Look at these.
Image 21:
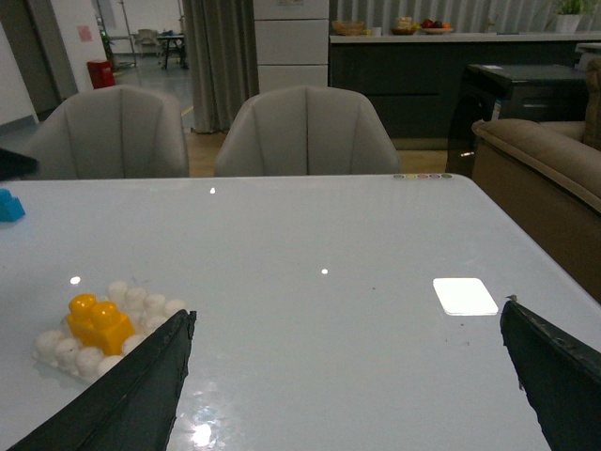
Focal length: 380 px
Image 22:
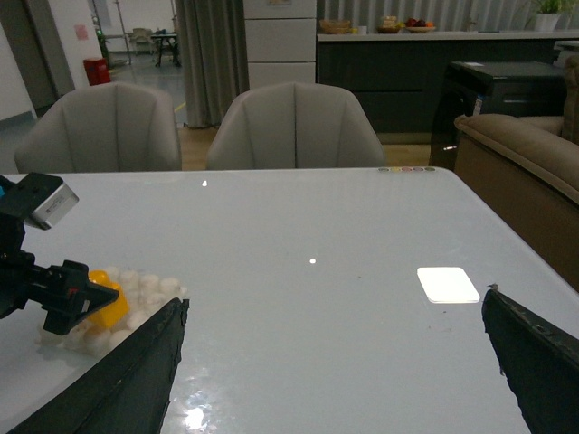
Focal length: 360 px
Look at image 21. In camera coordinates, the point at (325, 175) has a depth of 98 centimeters.
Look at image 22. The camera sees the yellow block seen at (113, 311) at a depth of 39 centimeters.
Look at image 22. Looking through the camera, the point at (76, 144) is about 100 centimeters away.
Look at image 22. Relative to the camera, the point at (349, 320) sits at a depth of 46 centimeters.
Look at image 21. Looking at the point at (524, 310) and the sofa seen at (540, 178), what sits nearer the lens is the point at (524, 310).
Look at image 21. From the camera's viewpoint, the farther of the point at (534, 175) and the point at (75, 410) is the point at (534, 175).
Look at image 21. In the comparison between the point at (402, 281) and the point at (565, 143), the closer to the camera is the point at (402, 281).
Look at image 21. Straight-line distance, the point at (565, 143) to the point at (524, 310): 139 centimeters.
